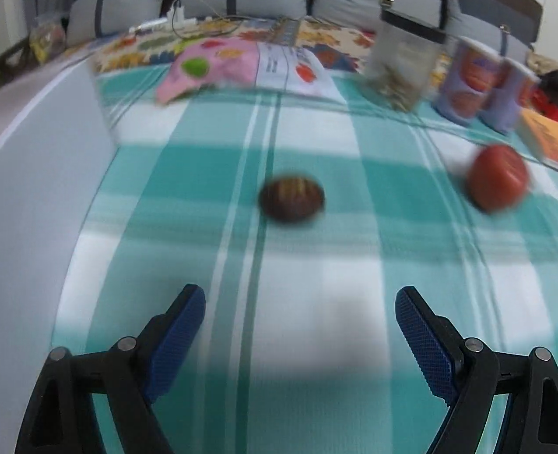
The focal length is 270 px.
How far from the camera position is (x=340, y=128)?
0.824 ft

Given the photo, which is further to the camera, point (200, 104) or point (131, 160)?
point (200, 104)

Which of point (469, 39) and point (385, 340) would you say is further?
point (469, 39)

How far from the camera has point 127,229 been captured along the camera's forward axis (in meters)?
0.17

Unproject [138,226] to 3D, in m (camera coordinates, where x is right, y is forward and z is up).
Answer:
(-0.101, 0.175, 0.000)

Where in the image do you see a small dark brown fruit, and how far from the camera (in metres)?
(292, 199), 0.172 metres

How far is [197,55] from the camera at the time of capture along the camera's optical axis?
0.825ft

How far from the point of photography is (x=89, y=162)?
17.6 cm

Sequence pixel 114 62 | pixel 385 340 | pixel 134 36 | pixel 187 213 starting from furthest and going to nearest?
pixel 134 36, pixel 114 62, pixel 187 213, pixel 385 340

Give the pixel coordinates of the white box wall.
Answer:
(26, 170)

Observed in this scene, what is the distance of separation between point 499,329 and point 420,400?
0.274ft

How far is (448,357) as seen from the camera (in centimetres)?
6.3

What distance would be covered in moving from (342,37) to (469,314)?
885 mm

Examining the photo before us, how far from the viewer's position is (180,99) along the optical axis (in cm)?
27.3

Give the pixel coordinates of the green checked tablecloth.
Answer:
(324,267)

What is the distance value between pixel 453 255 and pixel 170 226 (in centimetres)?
20.6

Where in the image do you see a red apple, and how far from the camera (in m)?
[498,178], 0.169 m

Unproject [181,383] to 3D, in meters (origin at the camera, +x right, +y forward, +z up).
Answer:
(-0.053, 0.120, -0.083)

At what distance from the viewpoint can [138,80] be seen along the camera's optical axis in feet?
1.01

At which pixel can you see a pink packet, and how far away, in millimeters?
(210, 69), 253 millimeters

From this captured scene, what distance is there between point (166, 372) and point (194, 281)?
0.08 m

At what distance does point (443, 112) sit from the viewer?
296mm
